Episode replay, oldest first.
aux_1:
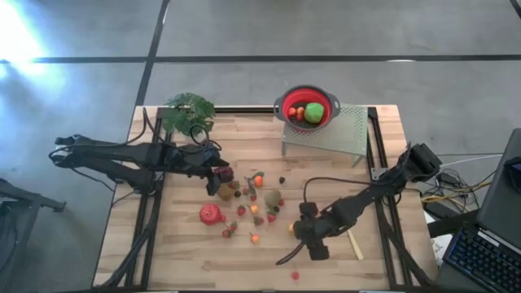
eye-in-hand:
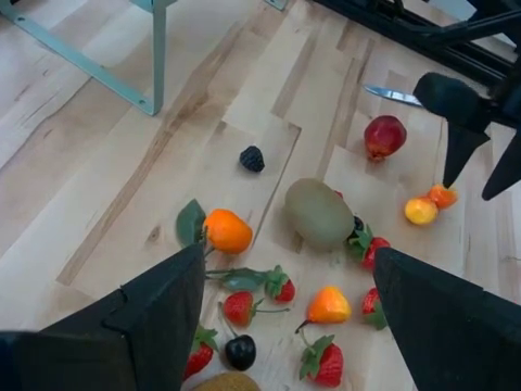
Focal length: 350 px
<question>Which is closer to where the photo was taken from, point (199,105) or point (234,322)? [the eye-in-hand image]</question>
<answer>point (234,322)</answer>
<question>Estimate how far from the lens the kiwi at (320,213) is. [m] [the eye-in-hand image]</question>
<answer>0.318</answer>
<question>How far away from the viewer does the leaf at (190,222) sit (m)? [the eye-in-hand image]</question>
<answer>0.316</answer>
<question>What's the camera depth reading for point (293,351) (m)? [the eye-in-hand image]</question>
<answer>0.287</answer>
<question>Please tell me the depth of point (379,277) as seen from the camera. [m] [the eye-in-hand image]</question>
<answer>0.105</answer>
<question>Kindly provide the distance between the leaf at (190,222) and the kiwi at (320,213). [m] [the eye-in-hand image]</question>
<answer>0.117</answer>
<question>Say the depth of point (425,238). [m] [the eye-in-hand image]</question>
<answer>0.386</answer>
